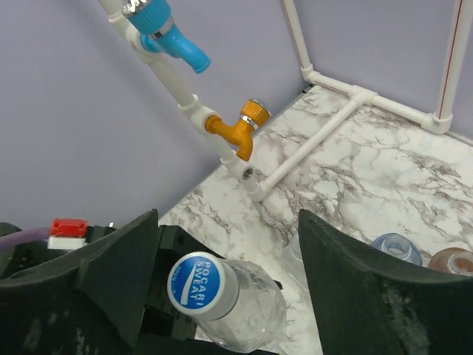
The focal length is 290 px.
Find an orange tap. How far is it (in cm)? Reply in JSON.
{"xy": [240, 129], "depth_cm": 40.2}
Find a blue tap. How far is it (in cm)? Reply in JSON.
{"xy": [174, 33], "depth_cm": 27.2}
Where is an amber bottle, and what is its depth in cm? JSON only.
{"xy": [451, 260], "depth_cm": 33.5}
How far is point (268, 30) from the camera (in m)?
0.701
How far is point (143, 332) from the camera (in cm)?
19.9
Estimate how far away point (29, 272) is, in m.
0.079
